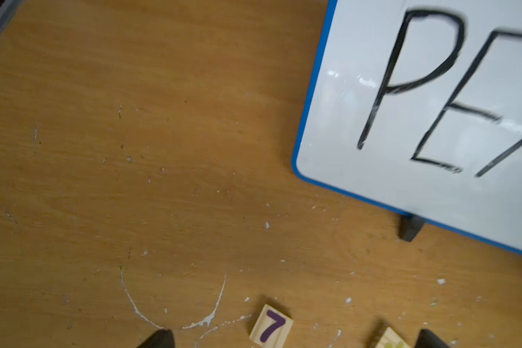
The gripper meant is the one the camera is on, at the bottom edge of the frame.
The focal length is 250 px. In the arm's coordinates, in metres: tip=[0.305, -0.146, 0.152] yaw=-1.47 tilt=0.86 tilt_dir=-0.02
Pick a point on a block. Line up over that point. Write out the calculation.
Block: at (273, 326)
Going straight down, the gripper lands at: (263, 322)
Offset right in the image ≈ 0.008 m
Offset up in the image ≈ -0.003 m
Image right, in the arm's axes = (cos(yaw), sin(yaw)) = (cos(-1.47), sin(-1.47)) = (0.101, -0.995)
Image up, in the arm's axes = (-sin(yaw), cos(yaw)) = (0.995, 0.101)
Move = offset right · image right + offset up · image up = 0.008 · (0.101, -0.995) + (-0.003) · (0.995, 0.101) = (-0.002, -0.008) m
Goal = tip + move = (0.305, -0.146) + (-0.002, -0.008) = (0.303, -0.154) m
Distance to move = √((-0.002)² + (-0.008)²) = 0.008 m
Lined up before moving (within 0.02 m)? 0.008 < 0.02, so yes
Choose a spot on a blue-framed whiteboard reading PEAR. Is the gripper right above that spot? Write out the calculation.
Blue-framed whiteboard reading PEAR: at (468, 119)
Going straight down, the gripper lands at: (263, 322)
Offset right in the image ≈ 0.153 m
Offset up in the image ≈ 0.141 m
Image right, in the arm's axes = (cos(yaw), sin(yaw)) = (cos(-1.47), sin(-1.47)) = (0.101, -0.995)
Image up, in the arm's axes = (-sin(yaw), cos(yaw)) = (0.995, 0.101)
Move = offset right · image right + offset up · image up = 0.153 · (0.101, -0.995) + 0.141 · (0.995, 0.101) = (0.156, -0.138) m
Goal = tip + move = (0.305, -0.146) + (0.156, -0.138) = (0.461, -0.284) m
Distance to move = √(0.156² + (-0.138)²) = 0.208 m
Lined up (within 0.02 m)? 0.208 ≥ 0.02, so no
